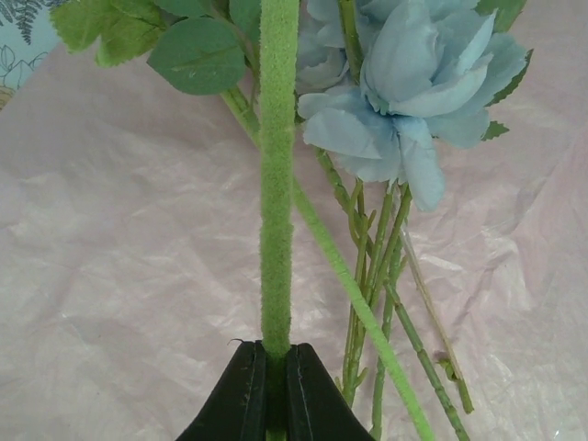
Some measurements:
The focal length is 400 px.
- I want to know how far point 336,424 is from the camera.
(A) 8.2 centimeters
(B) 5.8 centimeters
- B
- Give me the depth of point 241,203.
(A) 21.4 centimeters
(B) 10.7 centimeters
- A
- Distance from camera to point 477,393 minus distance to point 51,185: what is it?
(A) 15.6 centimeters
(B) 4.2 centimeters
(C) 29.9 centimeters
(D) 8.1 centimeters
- B
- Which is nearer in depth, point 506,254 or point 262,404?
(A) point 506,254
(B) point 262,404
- B
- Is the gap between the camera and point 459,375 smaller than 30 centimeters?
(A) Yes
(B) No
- A
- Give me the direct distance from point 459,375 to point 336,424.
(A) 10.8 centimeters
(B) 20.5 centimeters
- B
